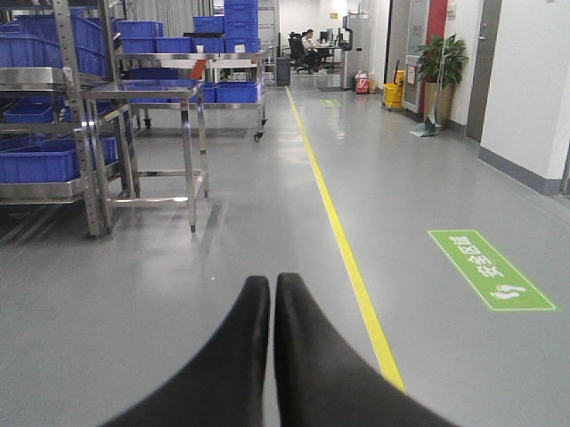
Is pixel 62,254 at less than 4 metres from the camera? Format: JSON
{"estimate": true}

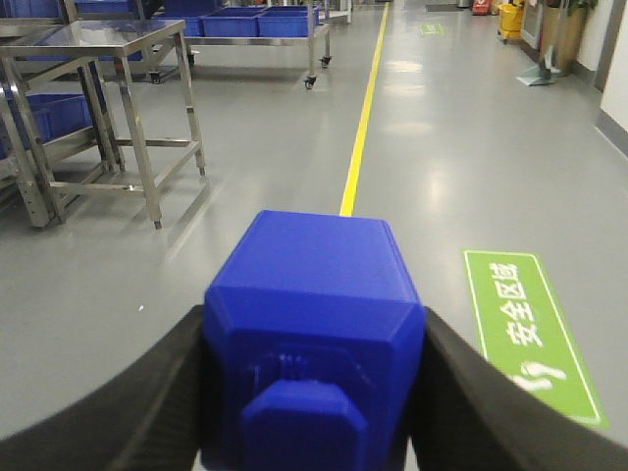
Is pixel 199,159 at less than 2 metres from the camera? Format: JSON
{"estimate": false}

